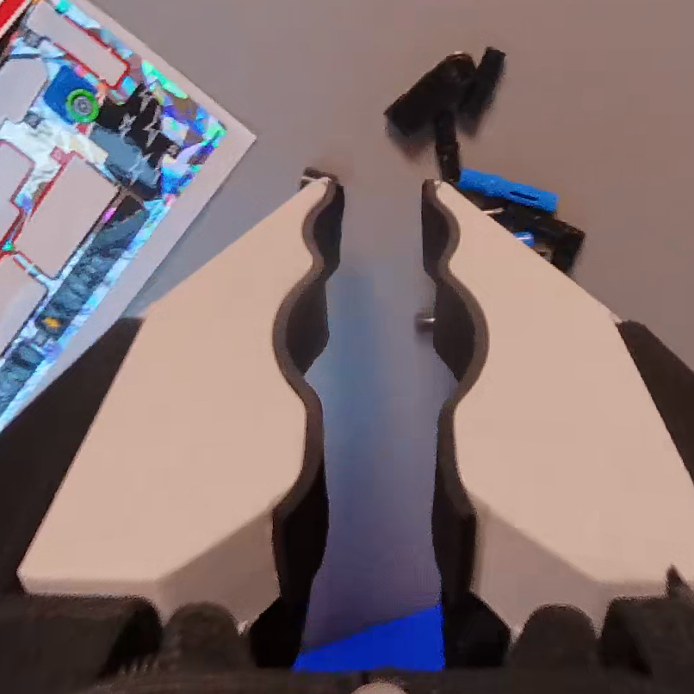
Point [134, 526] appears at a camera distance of 7 cm.
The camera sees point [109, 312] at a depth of 19 cm.
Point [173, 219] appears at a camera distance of 18 cm.
